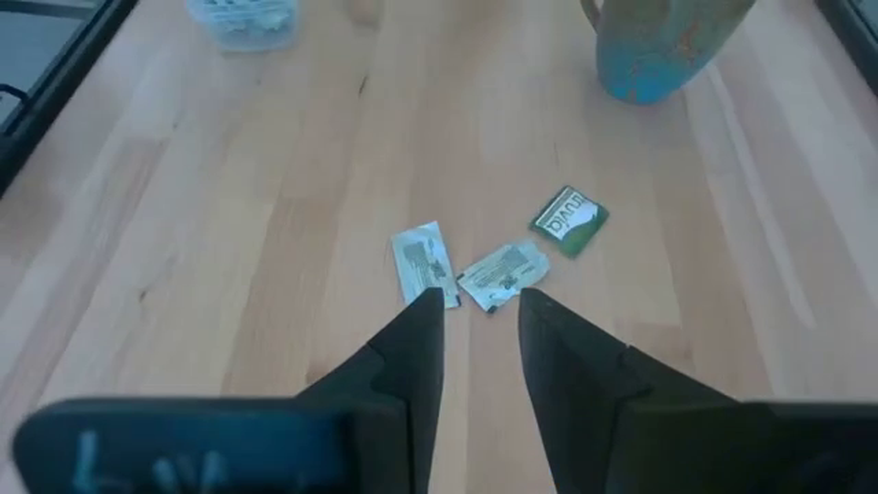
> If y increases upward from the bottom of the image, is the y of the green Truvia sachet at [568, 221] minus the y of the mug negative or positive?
negative
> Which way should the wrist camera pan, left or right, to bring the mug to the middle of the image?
right
